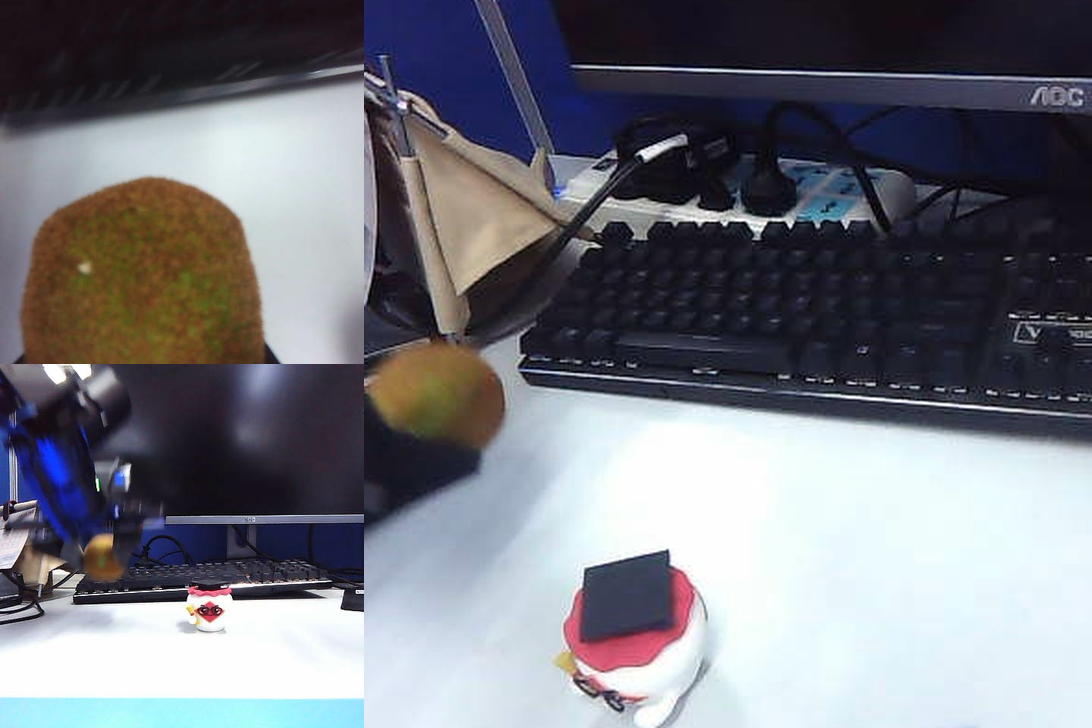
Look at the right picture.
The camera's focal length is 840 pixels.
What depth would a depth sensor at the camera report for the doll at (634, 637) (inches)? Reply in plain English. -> Along the camera's viewing axis, the doll at (634, 637) is 12.5in out.
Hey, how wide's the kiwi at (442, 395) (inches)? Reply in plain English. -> The estimated width of the kiwi at (442, 395) is 2.2in.
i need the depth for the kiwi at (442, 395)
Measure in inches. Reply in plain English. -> The kiwi at (442, 395) lies at roughly 14.0in from the camera.
